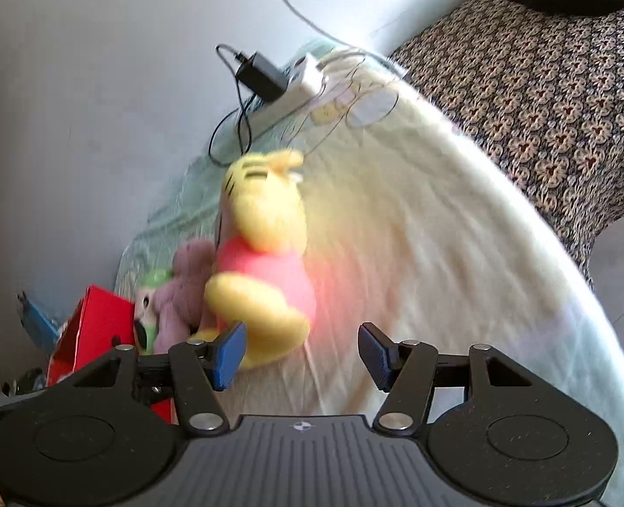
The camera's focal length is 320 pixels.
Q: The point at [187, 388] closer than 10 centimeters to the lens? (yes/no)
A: Yes
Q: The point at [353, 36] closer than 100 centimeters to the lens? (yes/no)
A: Yes
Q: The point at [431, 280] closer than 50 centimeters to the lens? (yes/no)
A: Yes
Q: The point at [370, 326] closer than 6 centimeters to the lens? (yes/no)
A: No
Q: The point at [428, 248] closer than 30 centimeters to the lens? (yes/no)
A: Yes
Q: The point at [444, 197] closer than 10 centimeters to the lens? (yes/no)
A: No
